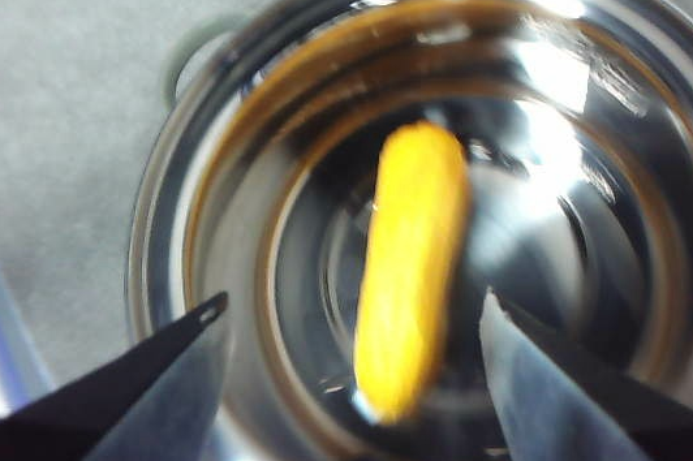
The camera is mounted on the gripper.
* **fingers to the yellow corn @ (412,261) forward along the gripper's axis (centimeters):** 11
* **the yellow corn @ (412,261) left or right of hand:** right
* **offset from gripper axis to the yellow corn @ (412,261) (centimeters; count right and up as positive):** [2, -5]
